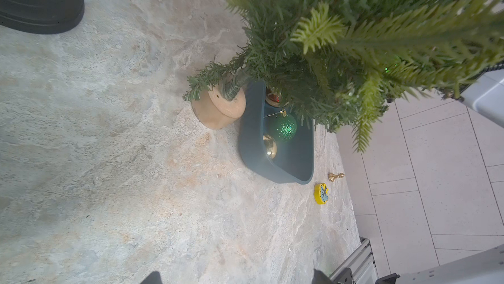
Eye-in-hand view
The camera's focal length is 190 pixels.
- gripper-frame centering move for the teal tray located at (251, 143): 2.0 centimeters right, 2.5 centimeters down.
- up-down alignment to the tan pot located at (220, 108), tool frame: 3.4 centimeters up.
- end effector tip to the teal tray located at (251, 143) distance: 24.5 centimeters.
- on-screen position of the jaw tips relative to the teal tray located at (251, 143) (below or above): Below.
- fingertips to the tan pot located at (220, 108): 22.8 centimeters.
